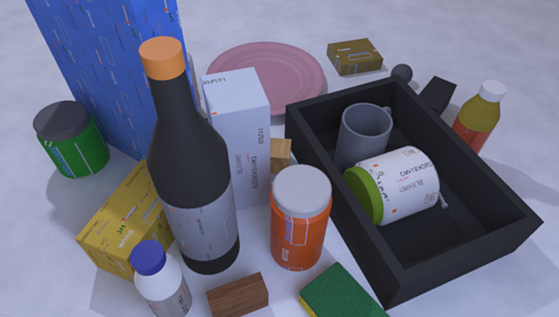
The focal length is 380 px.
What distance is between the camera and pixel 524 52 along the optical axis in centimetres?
80.4

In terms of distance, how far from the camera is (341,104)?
0.605 m

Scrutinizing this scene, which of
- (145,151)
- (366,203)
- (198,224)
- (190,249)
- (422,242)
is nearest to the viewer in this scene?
(198,224)

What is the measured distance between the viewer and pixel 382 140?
0.521 m

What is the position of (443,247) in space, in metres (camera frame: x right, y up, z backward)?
(0.216, -0.117, -0.506)

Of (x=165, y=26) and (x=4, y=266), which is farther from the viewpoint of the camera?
(x=4, y=266)

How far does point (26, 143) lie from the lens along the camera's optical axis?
61.8 centimetres

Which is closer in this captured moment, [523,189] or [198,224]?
[198,224]

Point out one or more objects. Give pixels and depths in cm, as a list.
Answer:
- plate (275, 71): 74.3 cm
- ball (403, 72): 69.7 cm
- jar (72, 139): 51.7 cm

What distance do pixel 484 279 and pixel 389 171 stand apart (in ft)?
0.594

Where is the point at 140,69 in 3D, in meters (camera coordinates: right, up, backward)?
(-0.148, 0.095, -0.411)

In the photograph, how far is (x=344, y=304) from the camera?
0.428 m

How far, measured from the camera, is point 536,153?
2.036 ft

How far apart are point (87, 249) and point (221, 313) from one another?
17.2cm

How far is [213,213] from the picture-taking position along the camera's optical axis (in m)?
0.385

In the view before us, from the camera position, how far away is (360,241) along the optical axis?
462 millimetres

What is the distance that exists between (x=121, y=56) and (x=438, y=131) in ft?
1.412

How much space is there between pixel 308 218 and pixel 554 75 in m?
0.663
